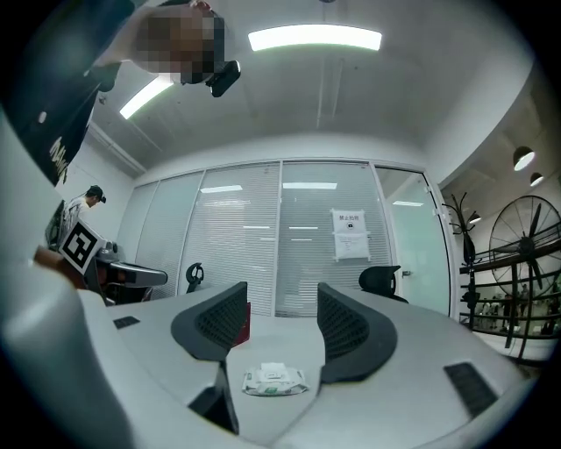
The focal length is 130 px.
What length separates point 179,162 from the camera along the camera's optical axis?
1845 mm

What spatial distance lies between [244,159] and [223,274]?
1.387 meters

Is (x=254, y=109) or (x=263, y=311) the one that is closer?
(x=263, y=311)

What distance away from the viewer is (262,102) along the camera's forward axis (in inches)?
69.20

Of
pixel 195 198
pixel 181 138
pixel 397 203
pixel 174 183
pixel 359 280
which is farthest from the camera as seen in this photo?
pixel 181 138

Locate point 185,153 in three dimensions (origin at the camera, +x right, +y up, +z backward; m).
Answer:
(-1.688, 1.173, -1.899)

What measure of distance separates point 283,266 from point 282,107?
2403 mm

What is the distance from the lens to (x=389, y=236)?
105.4cm

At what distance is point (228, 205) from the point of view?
1407 mm

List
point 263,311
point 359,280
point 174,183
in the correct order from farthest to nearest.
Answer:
1. point 174,183
2. point 263,311
3. point 359,280

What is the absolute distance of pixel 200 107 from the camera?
5.651ft

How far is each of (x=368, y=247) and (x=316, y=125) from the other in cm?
176.9

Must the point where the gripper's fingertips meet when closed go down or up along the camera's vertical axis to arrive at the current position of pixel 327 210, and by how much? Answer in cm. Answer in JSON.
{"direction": "up", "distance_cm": 15.4}

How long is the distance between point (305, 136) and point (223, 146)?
1210mm

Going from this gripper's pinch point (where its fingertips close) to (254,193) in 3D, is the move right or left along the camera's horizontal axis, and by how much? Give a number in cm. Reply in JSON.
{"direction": "left", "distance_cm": 28.4}

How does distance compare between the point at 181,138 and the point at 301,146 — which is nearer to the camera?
the point at 301,146

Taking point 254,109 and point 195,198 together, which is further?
point 254,109

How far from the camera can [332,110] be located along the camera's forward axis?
5.335 ft

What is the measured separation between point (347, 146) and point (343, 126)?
439 millimetres

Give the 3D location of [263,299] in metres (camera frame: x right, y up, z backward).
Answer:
(-0.154, -0.679, -1.039)

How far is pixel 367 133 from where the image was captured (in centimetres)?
153.2

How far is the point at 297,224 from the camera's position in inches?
48.54

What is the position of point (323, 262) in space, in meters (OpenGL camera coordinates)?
(0.357, -0.361, -1.084)

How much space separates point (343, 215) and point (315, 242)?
1.240ft

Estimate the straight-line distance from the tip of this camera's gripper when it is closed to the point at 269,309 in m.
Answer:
1.140

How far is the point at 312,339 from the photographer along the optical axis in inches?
22.83

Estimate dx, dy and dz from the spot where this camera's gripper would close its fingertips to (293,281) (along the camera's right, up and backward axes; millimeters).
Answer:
(107, -460, -958)
